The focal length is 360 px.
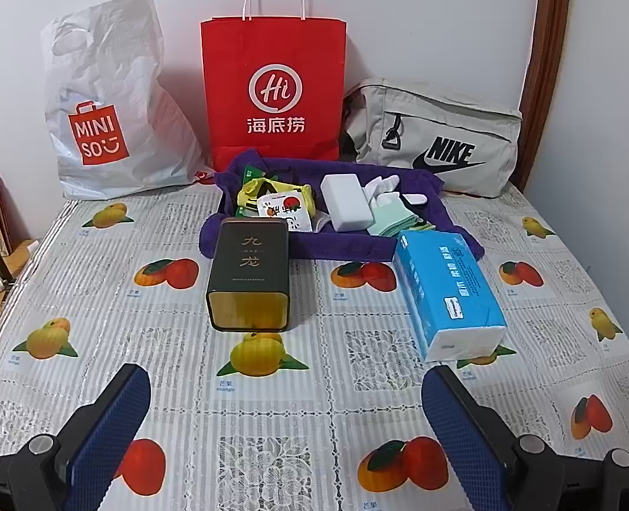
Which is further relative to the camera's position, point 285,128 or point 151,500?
point 285,128

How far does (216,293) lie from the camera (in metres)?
0.334

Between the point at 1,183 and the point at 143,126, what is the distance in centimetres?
53.0

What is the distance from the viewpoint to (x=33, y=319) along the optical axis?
13.42 inches

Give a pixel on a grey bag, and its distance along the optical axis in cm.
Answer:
(440, 136), 59.0 cm

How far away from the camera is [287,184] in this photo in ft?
1.766

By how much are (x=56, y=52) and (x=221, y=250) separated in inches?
14.88

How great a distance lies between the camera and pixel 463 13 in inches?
23.31

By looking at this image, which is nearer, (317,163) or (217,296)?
(217,296)

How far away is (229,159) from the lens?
24.10 inches

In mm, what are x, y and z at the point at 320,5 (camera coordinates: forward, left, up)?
(559, -20, 466)

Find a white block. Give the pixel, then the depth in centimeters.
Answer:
(346, 203), 49.8 centimeters

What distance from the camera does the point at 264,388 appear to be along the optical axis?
32.1 centimetres

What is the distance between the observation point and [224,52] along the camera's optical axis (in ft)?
1.603

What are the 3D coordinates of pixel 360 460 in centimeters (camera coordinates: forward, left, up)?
(27.4, -4.3, -17.5)

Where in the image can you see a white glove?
[381,189]

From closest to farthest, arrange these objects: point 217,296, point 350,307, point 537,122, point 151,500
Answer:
point 151,500 < point 217,296 < point 350,307 < point 537,122

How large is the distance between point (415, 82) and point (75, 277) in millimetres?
657

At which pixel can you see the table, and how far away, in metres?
(268, 455), 0.271 metres

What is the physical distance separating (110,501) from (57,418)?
0.338 feet

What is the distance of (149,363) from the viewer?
12.85 inches

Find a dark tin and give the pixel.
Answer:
[248,275]

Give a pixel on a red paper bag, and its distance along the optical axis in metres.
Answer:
(272, 86), 0.538 metres
